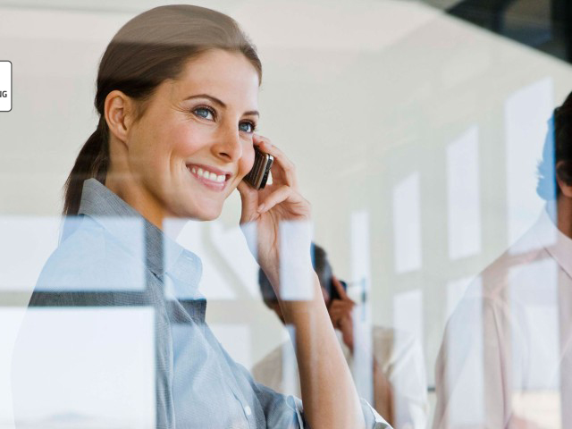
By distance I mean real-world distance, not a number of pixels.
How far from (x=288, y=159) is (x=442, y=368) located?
1.48 ft

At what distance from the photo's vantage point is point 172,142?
142 cm

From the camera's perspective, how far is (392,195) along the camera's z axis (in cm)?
155

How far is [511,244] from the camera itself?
64.6 inches

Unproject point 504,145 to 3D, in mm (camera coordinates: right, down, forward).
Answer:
(394, -125, 1635)

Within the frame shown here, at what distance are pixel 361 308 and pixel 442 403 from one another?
0.23 metres

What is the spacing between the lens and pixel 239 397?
143 cm

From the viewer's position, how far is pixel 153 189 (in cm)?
143

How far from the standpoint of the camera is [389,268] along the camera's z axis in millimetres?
1529

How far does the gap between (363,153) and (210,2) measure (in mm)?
363

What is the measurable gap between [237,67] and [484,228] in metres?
0.53

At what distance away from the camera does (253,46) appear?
1.53 m

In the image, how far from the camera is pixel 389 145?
1.57m

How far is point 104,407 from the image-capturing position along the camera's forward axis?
135cm

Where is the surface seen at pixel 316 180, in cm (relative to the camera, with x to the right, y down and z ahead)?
(5, -6, 152)

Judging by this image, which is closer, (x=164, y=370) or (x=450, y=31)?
(x=164, y=370)

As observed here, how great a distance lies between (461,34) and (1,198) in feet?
2.80

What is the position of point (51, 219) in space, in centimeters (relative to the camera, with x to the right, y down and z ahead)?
(-37, 1, 144)

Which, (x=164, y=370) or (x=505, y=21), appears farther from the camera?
(x=505, y=21)

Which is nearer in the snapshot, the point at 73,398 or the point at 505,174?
the point at 73,398

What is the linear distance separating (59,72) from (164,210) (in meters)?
0.29
